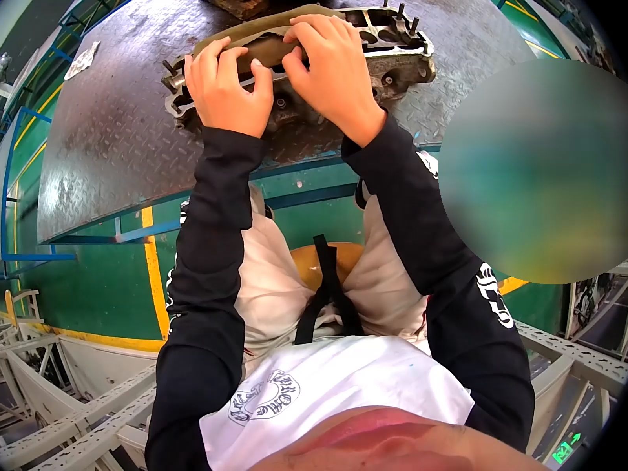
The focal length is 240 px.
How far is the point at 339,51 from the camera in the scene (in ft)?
0.588

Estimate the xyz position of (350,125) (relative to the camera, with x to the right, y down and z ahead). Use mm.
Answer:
(39, -110, 223)

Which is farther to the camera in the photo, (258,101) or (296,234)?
(296,234)

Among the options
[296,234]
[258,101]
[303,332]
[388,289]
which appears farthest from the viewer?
[296,234]

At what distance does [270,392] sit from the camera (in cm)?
21.5

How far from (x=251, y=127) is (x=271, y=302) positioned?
28.5 centimetres

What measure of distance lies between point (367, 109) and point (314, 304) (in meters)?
0.358

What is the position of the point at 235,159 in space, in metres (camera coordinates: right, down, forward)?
(-0.083, -0.082, 0.240)

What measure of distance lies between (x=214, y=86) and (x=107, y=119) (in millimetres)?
490

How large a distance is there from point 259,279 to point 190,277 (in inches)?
4.80

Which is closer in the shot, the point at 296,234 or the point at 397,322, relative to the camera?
the point at 397,322

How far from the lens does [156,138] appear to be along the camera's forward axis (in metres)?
0.388

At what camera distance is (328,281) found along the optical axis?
52.9 centimetres

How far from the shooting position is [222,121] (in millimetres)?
216

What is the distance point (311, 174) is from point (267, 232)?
0.720 metres

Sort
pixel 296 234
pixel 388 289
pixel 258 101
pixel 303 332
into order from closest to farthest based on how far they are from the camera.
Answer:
pixel 258 101 → pixel 388 289 → pixel 303 332 → pixel 296 234

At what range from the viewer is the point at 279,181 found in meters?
1.082

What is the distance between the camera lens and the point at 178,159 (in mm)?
384

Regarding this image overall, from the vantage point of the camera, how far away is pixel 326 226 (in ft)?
2.972

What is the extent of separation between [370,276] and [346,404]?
0.242m

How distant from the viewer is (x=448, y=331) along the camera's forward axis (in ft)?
0.794

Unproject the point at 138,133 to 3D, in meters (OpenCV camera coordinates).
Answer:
(-0.379, -0.228, 0.390)
